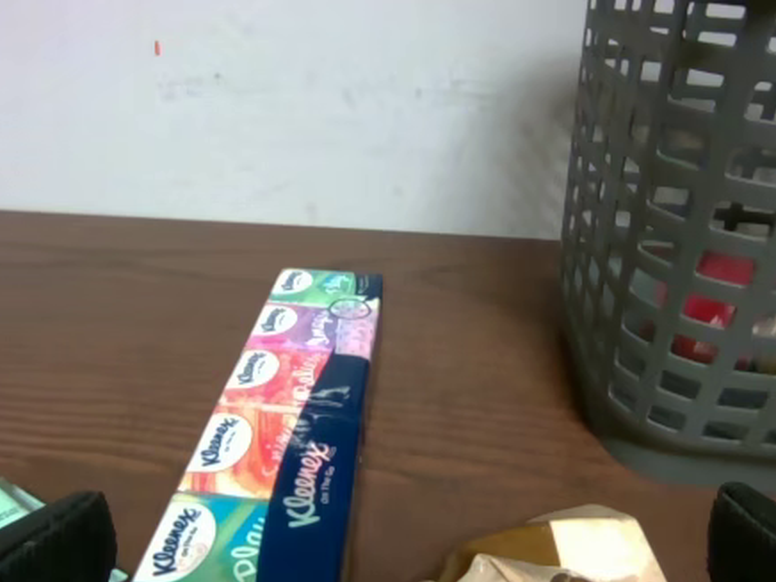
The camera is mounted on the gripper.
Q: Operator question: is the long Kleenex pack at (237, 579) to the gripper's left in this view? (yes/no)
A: Yes.
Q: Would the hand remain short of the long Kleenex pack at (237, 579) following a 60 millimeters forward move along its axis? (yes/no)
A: Yes.
